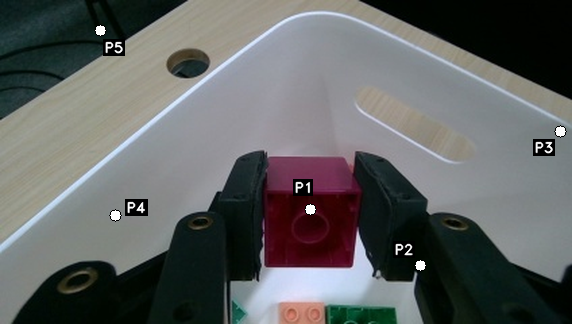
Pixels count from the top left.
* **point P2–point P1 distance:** 3 centimeters
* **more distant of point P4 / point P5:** Point P5
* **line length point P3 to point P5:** 153 centimeters
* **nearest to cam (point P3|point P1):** Point P1
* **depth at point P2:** 7 centimeters
